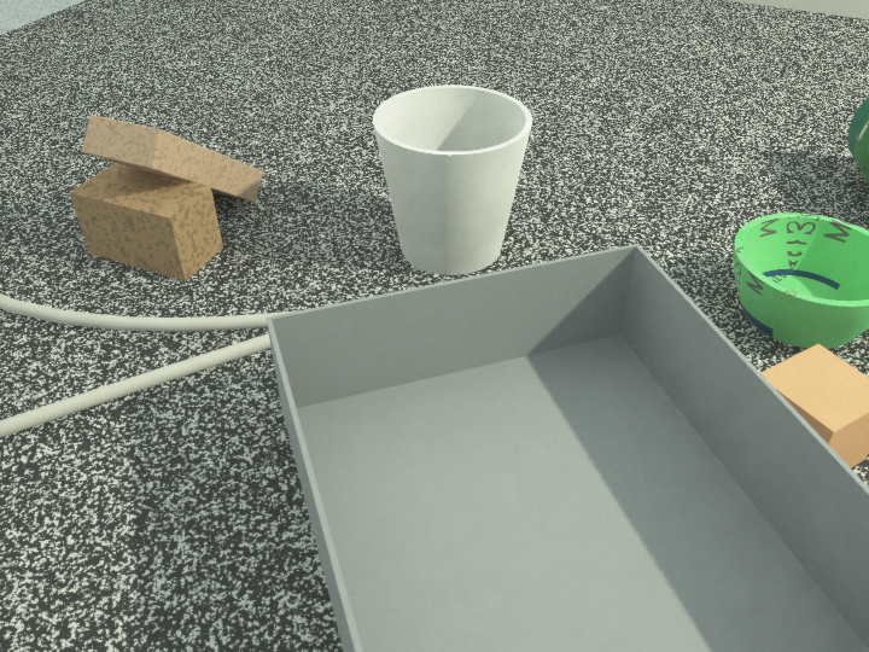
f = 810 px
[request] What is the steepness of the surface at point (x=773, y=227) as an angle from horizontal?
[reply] around 81 degrees
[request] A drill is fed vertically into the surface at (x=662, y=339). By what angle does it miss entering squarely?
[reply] around 90 degrees
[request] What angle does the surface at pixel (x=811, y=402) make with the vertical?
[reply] around 90 degrees
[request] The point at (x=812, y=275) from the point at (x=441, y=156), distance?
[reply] around 20 cm
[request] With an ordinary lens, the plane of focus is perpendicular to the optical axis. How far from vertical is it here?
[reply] around 39 degrees
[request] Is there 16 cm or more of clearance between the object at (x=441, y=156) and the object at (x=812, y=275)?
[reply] no
